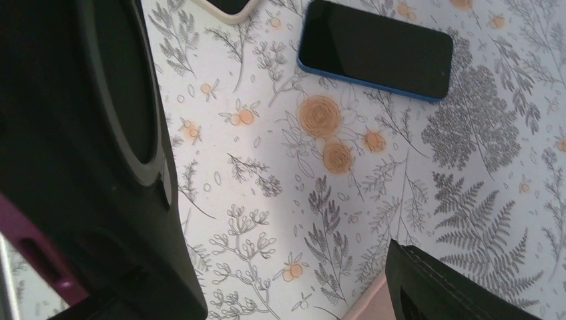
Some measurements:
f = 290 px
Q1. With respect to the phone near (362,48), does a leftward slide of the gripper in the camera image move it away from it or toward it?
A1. Away from it

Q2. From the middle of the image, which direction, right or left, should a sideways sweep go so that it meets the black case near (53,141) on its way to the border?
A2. Left

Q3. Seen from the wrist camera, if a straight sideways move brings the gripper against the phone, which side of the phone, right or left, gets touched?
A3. Left

